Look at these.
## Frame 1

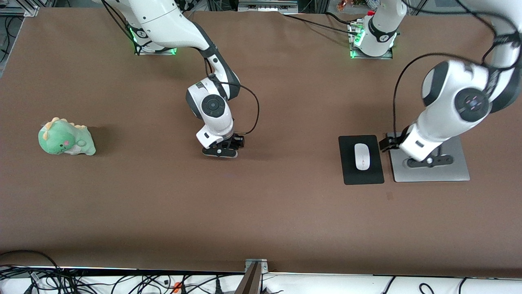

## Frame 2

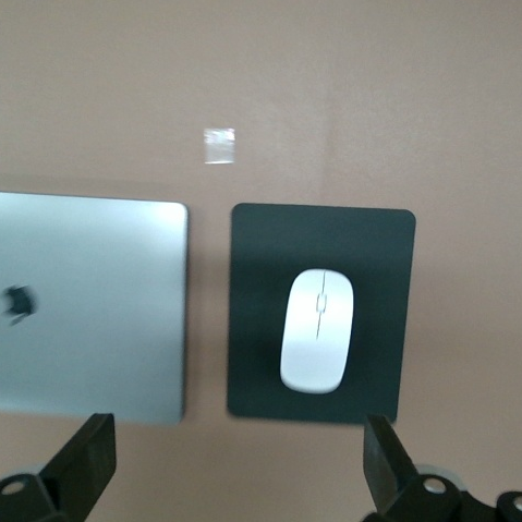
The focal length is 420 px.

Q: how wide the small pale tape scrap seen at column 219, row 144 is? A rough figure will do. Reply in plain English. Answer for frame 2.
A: It's about 26 mm across.
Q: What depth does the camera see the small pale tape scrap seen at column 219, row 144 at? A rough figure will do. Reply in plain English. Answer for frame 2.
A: The small pale tape scrap seen at column 219, row 144 sits about 367 mm away.
